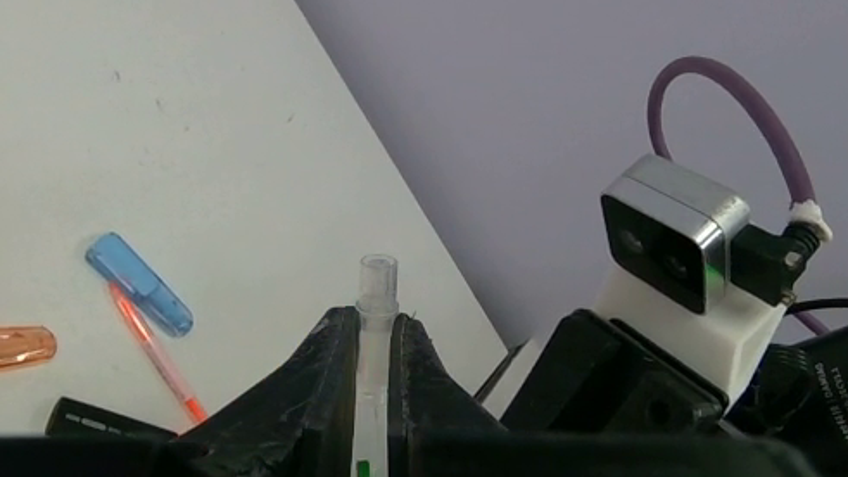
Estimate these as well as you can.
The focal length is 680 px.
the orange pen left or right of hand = left
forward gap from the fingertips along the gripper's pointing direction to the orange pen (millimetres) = 169
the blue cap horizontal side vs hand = left
